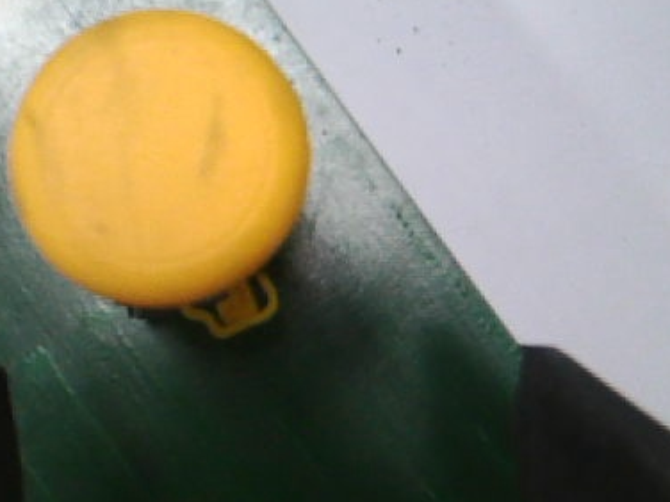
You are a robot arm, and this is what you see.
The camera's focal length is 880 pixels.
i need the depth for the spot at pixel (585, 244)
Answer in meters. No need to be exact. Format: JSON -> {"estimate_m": 0.26}
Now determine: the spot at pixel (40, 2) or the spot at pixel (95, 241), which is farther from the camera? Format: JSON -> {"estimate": "spot at pixel (40, 2)"}
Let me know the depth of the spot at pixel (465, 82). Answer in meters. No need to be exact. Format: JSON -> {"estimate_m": 0.26}
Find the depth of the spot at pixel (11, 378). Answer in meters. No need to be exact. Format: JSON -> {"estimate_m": 0.17}
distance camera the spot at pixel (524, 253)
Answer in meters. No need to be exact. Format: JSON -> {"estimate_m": 0.26}
